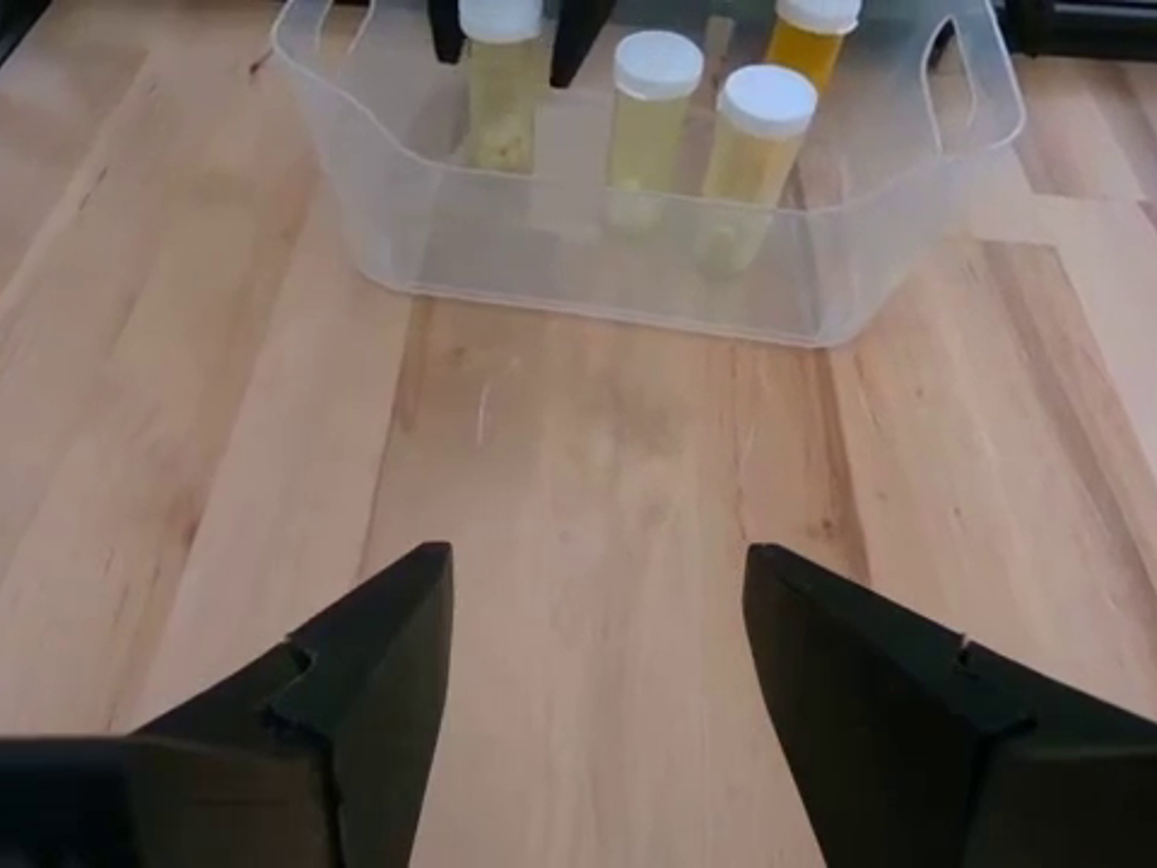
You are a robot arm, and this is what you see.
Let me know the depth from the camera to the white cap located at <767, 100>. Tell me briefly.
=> Somewhere near 8.7 in.
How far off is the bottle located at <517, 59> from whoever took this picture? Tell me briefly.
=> 9.9 in, roughly.
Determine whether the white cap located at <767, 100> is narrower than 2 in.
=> Yes
